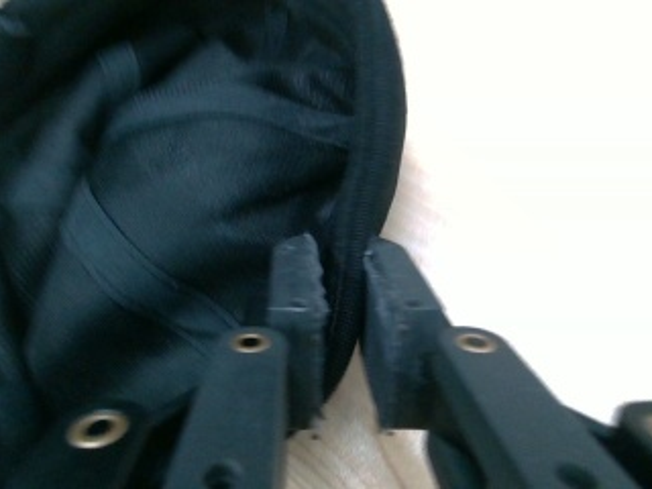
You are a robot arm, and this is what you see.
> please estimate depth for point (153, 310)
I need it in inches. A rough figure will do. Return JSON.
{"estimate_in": 5}
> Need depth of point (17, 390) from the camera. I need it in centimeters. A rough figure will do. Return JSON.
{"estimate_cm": 13}
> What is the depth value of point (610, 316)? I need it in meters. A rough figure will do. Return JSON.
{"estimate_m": 0.12}
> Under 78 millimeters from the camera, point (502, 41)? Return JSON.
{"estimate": false}
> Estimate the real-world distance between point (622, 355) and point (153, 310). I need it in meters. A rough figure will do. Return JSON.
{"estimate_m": 0.12}
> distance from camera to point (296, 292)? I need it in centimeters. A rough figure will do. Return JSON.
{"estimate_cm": 8}
